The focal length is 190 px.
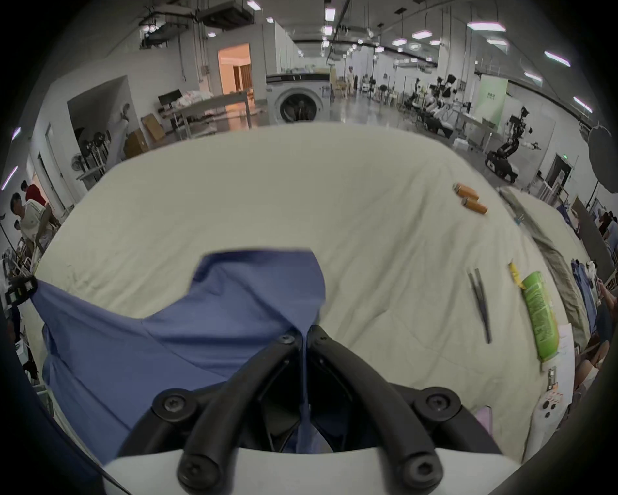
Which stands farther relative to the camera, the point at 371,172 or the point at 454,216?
the point at 371,172

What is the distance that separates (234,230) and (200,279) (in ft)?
0.328

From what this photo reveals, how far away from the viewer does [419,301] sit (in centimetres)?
19.2

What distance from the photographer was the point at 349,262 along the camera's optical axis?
0.231m

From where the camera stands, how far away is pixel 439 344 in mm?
157

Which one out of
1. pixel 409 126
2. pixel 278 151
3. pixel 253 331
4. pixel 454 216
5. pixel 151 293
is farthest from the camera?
pixel 409 126

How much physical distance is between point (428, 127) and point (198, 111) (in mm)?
4401

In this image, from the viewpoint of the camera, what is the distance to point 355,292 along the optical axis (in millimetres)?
205

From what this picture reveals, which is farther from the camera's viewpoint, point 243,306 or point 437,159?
point 437,159

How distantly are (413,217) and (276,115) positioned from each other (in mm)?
1777

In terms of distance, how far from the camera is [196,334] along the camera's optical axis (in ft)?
0.435

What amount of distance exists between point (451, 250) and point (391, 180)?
7.83 inches

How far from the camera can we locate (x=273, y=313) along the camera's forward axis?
0.489ft

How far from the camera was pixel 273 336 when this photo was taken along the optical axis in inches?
5.44

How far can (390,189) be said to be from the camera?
337mm

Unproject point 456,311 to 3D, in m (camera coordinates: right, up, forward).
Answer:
(0.188, -0.082, 0.178)

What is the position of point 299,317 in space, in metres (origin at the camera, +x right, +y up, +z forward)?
(-0.008, -0.058, 0.146)

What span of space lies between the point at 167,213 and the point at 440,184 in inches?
24.80

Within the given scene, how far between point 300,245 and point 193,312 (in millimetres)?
155

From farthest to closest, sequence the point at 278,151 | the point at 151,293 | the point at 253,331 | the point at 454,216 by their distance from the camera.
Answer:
1. the point at 278,151
2. the point at 454,216
3. the point at 151,293
4. the point at 253,331

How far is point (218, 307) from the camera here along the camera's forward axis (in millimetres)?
154

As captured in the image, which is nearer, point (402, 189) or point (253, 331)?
point (253, 331)

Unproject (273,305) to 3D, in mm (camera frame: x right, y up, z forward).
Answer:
(-30, -49, 151)
